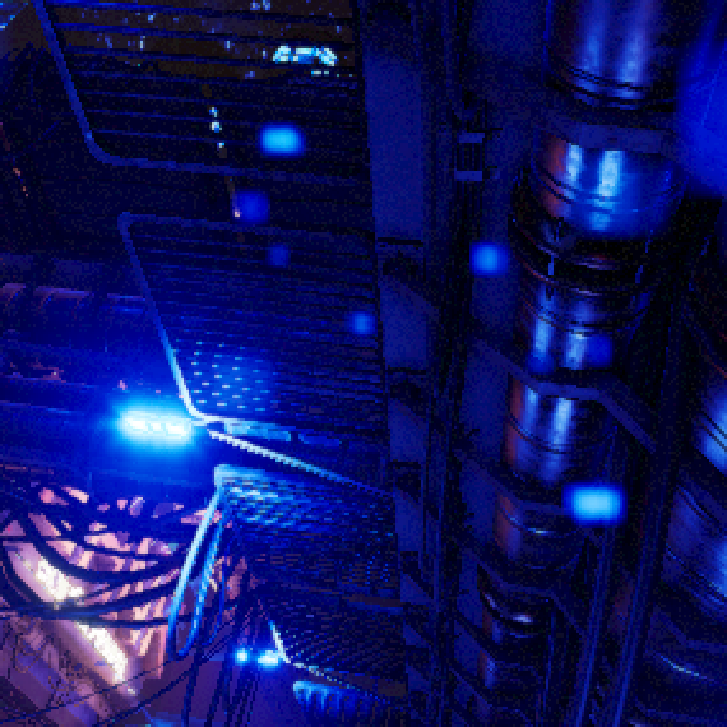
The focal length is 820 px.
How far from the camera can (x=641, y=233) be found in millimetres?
4284

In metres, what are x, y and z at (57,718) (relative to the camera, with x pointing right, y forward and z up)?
(-11.55, 33.35, -13.34)

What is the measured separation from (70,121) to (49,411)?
17.3 ft

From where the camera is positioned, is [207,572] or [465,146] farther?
[207,572]

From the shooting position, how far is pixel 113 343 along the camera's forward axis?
16379 mm

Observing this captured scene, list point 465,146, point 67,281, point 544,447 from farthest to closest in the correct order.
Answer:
point 67,281, point 544,447, point 465,146

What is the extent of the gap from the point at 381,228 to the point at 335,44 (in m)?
1.33

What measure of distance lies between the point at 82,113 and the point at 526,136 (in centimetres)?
323

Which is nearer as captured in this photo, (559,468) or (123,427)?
(559,468)

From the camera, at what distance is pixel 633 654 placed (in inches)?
205

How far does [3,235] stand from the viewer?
17346 mm

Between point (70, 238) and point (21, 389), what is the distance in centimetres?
321

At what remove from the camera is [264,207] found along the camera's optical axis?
611 inches

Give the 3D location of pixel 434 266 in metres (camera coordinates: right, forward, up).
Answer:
(0.56, 6.11, 0.76)

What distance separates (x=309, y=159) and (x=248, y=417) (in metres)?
6.97

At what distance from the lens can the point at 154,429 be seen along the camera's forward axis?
978cm

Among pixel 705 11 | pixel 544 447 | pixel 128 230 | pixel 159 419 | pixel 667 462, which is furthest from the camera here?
pixel 159 419

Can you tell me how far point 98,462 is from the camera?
14.1 m

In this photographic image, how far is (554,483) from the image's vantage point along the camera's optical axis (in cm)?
632

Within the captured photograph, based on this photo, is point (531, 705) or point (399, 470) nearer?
point (399, 470)

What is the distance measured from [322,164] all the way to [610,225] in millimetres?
10764

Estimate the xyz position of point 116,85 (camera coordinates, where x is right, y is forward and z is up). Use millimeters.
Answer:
(-4206, 13946, 4824)

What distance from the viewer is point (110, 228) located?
16.8 metres
